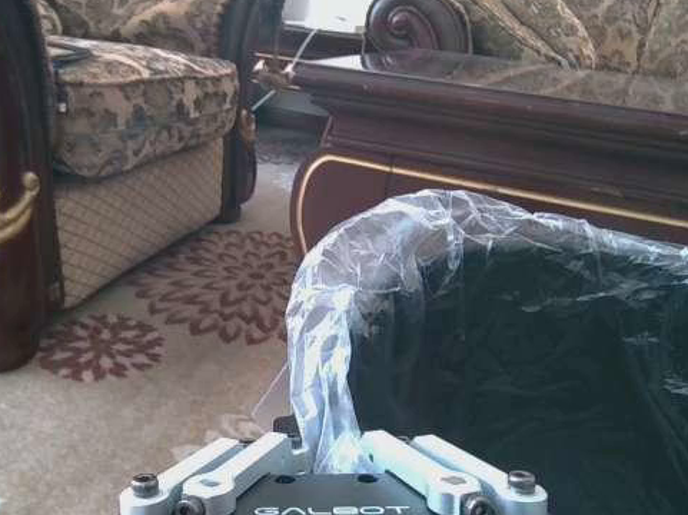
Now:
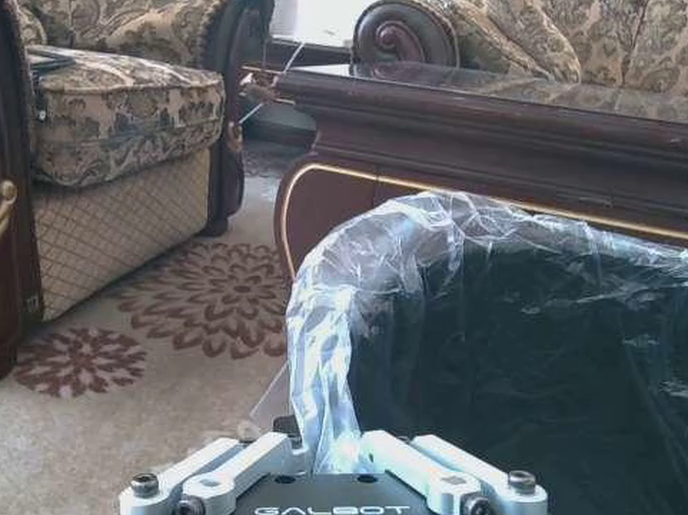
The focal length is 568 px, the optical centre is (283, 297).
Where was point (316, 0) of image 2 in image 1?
out of view
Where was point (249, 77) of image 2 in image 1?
[261, 64]
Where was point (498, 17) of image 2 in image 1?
[511, 2]
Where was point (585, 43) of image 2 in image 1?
[600, 26]
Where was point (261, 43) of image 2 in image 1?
[273, 30]
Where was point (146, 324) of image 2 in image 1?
[163, 310]
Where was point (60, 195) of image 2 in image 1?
[80, 185]
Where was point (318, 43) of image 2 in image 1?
[330, 29]
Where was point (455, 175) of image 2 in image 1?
[466, 166]
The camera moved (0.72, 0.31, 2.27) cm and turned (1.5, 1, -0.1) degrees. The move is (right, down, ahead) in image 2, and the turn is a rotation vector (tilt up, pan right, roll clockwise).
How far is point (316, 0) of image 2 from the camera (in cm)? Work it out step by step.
Match in image 1: out of view, so can't triangulate
Depth: about 262.3 cm
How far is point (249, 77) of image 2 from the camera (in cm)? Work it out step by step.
Match in image 1: (261, 64)
Lens distortion: small
Corrected for the turn = (261, 64) rotated by (-1.5, -1, 0.1) degrees = (252, 81)
Shift in y = 81 - 77 = 4 px, too small to triangulate
Depth: about 152.4 cm
